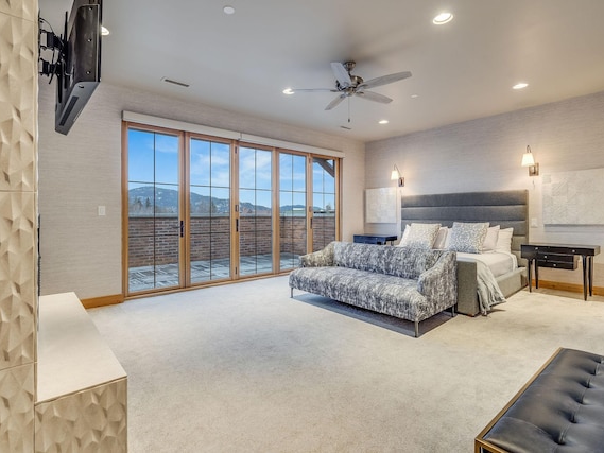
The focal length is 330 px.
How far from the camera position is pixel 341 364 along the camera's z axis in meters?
2.55

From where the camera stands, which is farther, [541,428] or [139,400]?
[139,400]

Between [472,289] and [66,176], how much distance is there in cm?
486

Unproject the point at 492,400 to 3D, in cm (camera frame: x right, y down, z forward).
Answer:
(118, 109, 211)

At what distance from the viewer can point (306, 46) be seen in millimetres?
3220

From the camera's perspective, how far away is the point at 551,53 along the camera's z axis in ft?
11.4

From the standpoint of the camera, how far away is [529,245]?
484 centimetres

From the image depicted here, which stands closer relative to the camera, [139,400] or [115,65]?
[139,400]

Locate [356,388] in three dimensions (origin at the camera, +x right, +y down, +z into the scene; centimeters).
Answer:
(36, 109, 221)

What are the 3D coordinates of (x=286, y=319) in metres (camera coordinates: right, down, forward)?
(-0.18, 1.03, 3.60)

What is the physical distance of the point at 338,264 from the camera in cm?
466

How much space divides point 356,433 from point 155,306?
10.3 ft

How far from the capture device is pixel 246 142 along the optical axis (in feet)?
18.2

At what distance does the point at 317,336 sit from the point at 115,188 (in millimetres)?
3183

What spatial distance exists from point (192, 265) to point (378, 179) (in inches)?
175

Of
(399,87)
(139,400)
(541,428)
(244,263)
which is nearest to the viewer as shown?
(541,428)

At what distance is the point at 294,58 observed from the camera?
3.48 metres

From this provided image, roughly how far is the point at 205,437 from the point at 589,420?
5.51 feet

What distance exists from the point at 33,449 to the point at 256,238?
15.9 feet

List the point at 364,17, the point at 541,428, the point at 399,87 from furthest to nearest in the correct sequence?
the point at 399,87
the point at 364,17
the point at 541,428

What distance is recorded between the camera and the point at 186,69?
3.70 meters

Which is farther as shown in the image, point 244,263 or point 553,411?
point 244,263

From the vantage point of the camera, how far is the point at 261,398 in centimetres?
208
